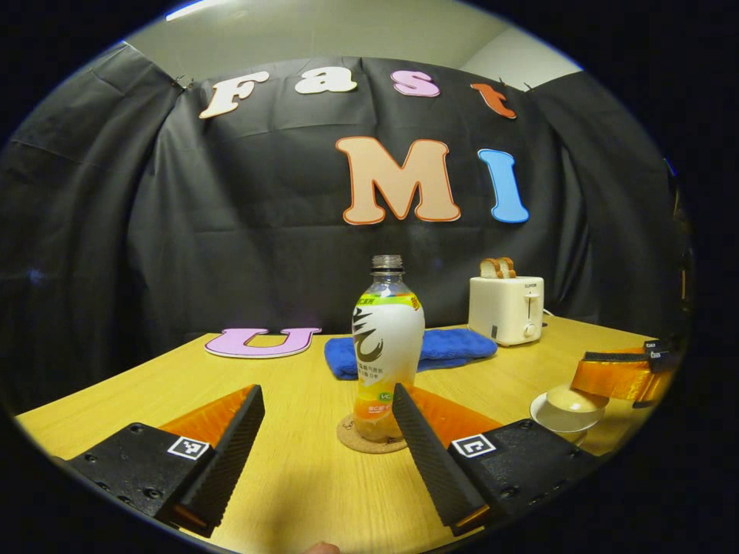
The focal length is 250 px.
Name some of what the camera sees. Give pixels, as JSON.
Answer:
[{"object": "water bottle", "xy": [387, 338]}]

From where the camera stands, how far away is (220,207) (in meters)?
0.637

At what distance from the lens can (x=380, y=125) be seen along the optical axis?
28.23 inches

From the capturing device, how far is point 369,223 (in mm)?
708

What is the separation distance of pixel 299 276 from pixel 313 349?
0.845 feet

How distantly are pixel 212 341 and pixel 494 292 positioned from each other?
0.721 m

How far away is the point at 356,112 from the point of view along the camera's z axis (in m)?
0.709

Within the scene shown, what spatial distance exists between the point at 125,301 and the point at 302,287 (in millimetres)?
582

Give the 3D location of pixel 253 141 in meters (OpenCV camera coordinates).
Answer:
(-0.373, -0.539, 0.658)

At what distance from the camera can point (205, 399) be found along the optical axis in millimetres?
263

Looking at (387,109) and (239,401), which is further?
(387,109)

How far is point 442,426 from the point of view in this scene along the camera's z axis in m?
0.090

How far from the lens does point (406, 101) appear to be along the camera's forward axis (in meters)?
0.726

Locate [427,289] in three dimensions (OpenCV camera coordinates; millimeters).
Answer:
(175, 42, 724)

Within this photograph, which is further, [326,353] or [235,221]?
[235,221]

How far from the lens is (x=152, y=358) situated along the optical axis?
0.518 metres

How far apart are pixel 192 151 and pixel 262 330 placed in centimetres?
76.8

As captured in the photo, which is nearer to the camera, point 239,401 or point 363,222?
point 239,401
